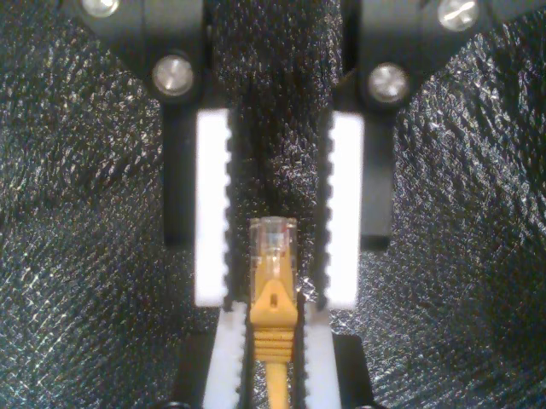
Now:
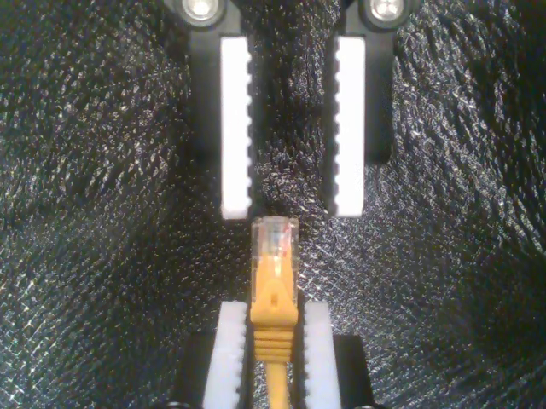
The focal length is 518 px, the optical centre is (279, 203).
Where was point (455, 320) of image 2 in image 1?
[473, 321]
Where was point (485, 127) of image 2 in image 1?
[508, 119]
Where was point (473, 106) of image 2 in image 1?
[496, 97]
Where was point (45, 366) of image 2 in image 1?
[50, 362]
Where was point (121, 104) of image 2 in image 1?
[127, 93]
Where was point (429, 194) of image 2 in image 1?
[448, 189]
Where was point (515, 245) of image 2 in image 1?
[538, 243]
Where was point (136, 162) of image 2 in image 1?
[142, 154]
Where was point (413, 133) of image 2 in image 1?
[432, 125]
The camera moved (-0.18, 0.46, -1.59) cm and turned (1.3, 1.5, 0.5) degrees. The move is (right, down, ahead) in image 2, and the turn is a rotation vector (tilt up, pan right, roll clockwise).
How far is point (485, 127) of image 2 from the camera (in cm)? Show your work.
Match in image 1: (508, 119)
Lens distortion: small
Without the rotation = (508, 119) rotated by (-1.3, -1.5, -0.5) degrees = (491, 130)
Disparity in x = 491 - 485 = 6 px, too small to triangulate
Estimated depth ≈ 43.6 cm
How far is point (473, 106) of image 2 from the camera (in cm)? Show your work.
Match in image 1: (496, 97)
Lens distortion: small
Without the rotation = (496, 97) rotated by (-1.3, -1.5, -0.5) degrees = (478, 108)
Disparity in x = 478 - 473 = 5 px, too small to triangulate
Estimated depth ≈ 43.6 cm
